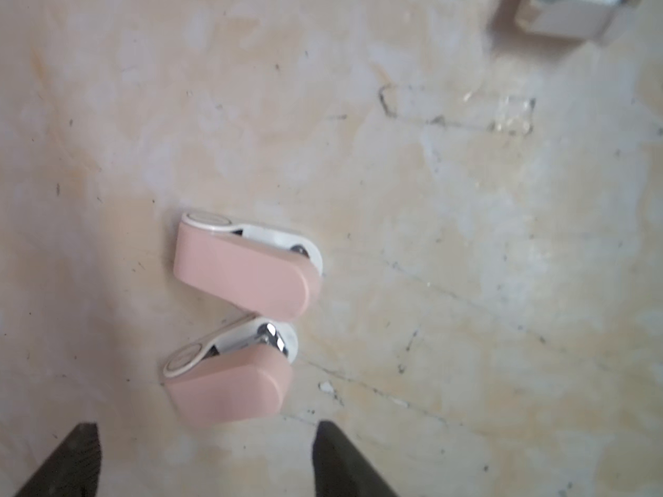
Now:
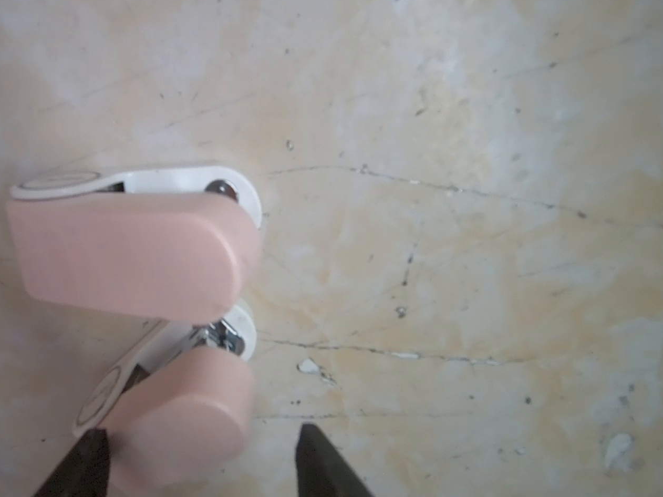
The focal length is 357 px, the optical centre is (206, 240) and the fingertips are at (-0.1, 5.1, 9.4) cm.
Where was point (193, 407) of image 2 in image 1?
[257, 375]
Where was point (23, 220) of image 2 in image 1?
[192, 237]
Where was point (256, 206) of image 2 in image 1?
[320, 268]
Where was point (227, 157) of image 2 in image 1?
[307, 232]
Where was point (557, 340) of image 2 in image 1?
[514, 427]
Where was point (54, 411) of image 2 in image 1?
[143, 363]
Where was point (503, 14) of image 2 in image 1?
[502, 198]
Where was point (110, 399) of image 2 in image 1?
[194, 360]
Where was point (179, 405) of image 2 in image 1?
[248, 371]
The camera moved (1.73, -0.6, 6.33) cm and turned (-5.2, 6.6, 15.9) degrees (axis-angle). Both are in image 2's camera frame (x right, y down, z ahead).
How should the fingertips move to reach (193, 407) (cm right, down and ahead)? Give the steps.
In image 1: (257, 375)
Lens distortion: small
Corrected for the turn = (257, 375) rotated by (5.2, -6.6, -15.9) degrees = (244, 325)
Parallax in y = 325 − 407 = -82 px
Pixels from centre = 325 − 240 = 85 px
Depth = (focal length × move down − pixels from centre × move ahead) / parallax = (357 × (-0.6) − 85 × 6.33) / (-82) = (-214.2 − 538.05) / (-82) = -752.25 / (-82) = 9.2 cm
Right of the camera ≈ -0.3 cm
Down from the camera ≈ 4.0 cm
From the fingertips = (right, down, depth) − fingertips = (-0.3, 4.0, 9.2) − (-0.1, 5.1, 9.4) = (-0.2, -1.1, -0.2) cm
Is that point where the fingertips would close? maybe
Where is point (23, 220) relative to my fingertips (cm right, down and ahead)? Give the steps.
In image 1: (192, 237)
Lens distortion: small
Corrected for the turn = (192, 237) rotated by (5.2, -6.6, -15.9) degrees = (146, 214)
Parallax in x = 146 − 23 = 123 px
Pixels from centre = 146 − 206 = -60 px
Depth = (focal length × move right − pixels from centre × move ahead) / parallax = (357 × 1.73 − (-60) × 6.33) / 123 = (617.61 − (-379.8)) / 123 = 997.41 / 123 = 8.1 cm
Right of the camera = (x − centre x) × depth / focal length = (23 − 206) × 8.1 / 357 = -4.2 cm
Down from the camera = (y − centre y) × depth / focal length = (220 − 240) × 8.1 / 357 = -0.5 cm
From the fingertips = (right, down, depth) − fingertips = (-4.2, -0.5, 8.1) − (-0.1, 5.1, 9.4) = (-4.1, -5.6, -1.3) cm
Is that point where the fingertips would close? no
